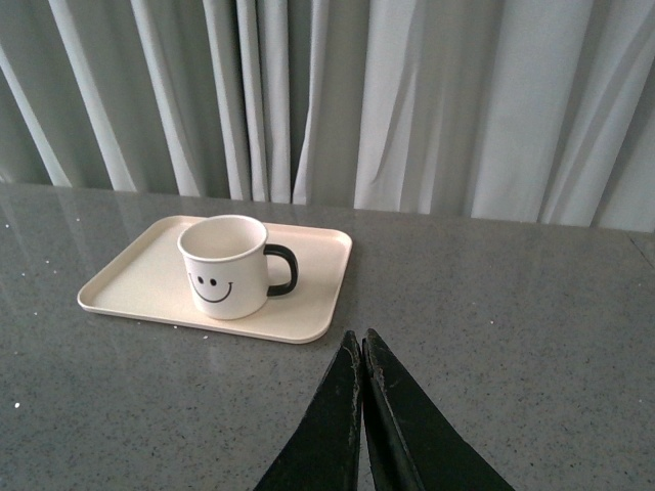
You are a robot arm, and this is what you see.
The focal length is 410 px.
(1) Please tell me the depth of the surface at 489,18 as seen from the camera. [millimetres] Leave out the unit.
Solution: 507
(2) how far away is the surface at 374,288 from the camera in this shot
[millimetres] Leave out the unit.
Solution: 500
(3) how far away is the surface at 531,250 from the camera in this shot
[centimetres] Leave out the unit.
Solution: 58
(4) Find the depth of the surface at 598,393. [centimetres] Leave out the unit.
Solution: 37
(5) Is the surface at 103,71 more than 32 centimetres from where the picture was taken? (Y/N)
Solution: Y
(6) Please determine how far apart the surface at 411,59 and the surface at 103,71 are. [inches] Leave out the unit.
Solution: 19
